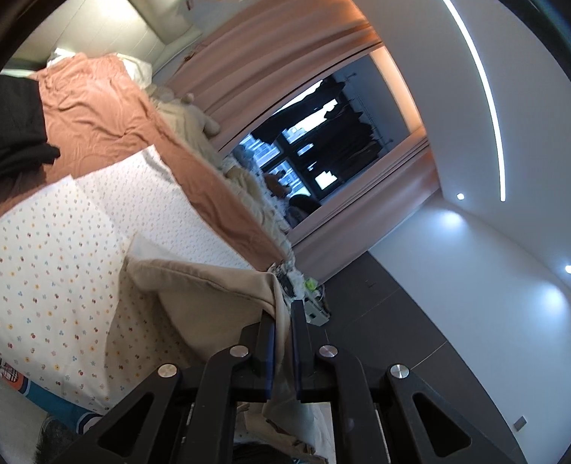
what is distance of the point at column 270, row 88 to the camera The point at column 270, row 88 sits about 1.55 m away.
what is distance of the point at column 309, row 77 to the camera The point at column 309, row 77 sits about 1.52 m away.
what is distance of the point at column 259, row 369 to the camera The point at column 259, row 369 sits about 0.07 m away.
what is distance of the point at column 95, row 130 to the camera The point at column 95, row 130 sits about 0.52 m away.
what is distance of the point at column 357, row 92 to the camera The point at column 357, row 92 sits about 2.21 m away.
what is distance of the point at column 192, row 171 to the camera The point at column 192, row 171 sits about 0.95 m away.
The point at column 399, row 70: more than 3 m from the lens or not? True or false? false
